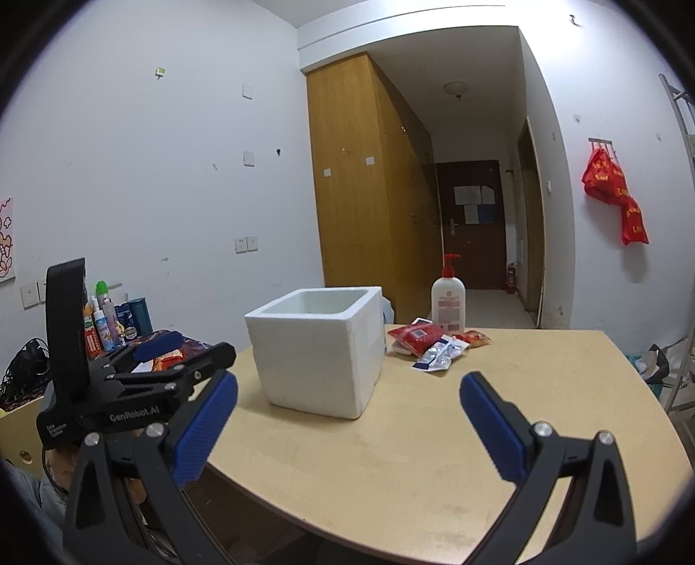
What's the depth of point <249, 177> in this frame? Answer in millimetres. ~1414mm
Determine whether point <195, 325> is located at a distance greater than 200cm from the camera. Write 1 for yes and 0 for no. 0
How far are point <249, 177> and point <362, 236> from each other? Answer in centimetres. ~91cm
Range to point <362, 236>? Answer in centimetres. ~192cm
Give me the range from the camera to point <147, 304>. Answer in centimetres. ~92cm
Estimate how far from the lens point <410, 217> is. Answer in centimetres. ~231cm
